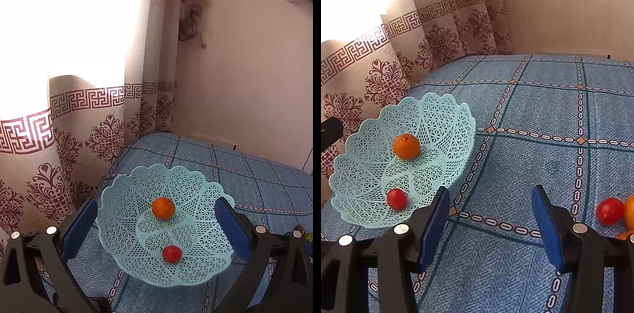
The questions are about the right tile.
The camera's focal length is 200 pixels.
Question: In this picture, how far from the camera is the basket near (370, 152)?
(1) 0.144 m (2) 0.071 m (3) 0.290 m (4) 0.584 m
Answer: 3

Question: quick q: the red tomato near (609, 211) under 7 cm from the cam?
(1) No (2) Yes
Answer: 1

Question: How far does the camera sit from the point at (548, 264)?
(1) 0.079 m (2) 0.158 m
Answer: 2

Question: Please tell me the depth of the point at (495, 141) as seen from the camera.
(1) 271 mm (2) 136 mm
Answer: 1

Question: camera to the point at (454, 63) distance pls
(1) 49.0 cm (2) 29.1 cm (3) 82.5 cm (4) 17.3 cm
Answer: 1

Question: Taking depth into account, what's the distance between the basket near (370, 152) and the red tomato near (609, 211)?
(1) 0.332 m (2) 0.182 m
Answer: 1

